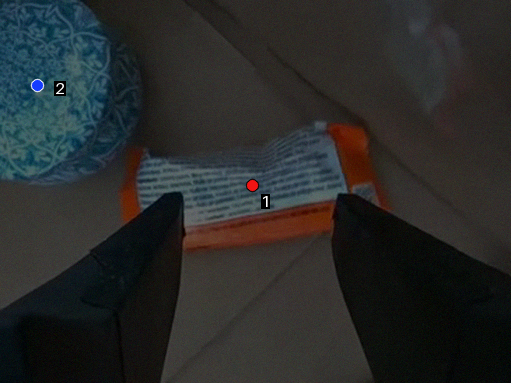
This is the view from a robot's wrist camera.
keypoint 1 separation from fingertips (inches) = 1.3
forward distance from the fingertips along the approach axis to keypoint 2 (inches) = 1.3
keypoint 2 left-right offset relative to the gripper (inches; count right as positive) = -2.5
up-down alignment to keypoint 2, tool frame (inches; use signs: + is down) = -0.9
